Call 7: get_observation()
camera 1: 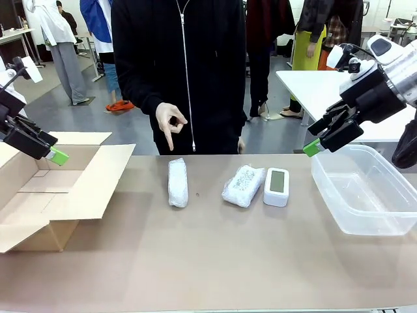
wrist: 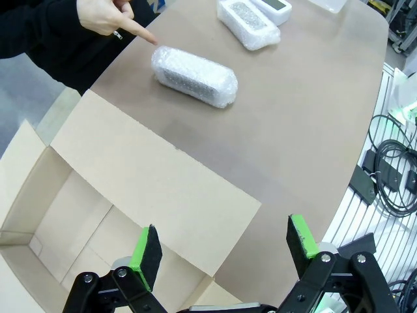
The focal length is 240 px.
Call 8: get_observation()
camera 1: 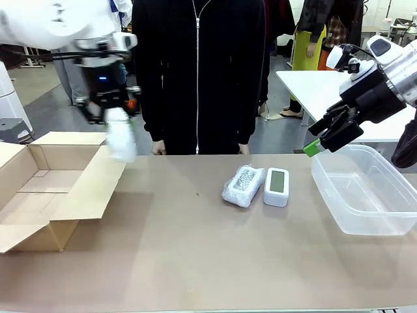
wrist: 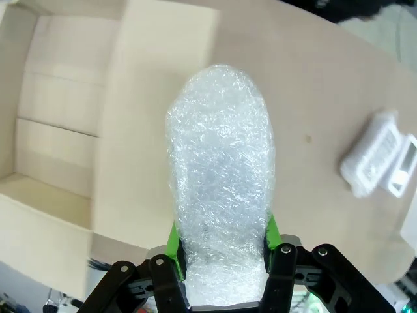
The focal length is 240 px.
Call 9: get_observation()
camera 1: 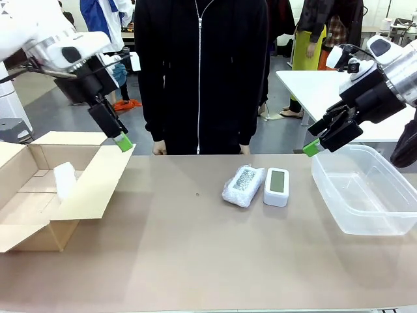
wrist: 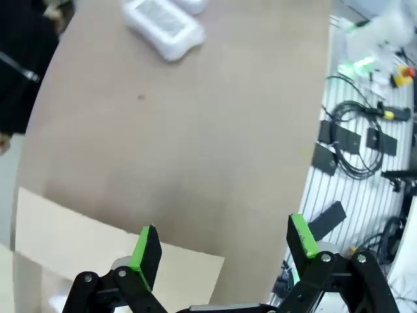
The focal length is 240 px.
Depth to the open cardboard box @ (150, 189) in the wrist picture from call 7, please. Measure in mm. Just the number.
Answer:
320
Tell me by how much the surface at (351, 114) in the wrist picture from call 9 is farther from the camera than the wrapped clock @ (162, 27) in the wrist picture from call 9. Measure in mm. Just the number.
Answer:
238
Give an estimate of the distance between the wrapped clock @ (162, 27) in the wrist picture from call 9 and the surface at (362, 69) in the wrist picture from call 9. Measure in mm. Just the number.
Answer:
613
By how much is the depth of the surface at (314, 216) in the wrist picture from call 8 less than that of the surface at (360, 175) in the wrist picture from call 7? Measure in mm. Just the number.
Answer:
102
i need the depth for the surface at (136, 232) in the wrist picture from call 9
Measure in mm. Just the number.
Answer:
415
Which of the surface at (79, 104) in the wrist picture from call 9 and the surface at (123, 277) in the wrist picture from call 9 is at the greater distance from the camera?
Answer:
surface at (79, 104) in the wrist picture from call 9
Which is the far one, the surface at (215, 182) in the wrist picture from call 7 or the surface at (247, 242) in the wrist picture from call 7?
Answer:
surface at (247, 242) in the wrist picture from call 7
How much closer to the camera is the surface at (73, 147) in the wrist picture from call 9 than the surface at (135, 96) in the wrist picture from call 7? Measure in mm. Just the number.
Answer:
74
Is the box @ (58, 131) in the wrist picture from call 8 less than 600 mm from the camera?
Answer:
Yes
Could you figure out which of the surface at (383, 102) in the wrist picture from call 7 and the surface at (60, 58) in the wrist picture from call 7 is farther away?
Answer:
surface at (383, 102) in the wrist picture from call 7
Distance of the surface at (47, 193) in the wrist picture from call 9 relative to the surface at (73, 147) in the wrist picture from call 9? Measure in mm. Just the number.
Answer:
115
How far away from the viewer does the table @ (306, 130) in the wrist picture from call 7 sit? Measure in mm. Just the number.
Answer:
451
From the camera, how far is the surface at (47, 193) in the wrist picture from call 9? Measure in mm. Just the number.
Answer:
400
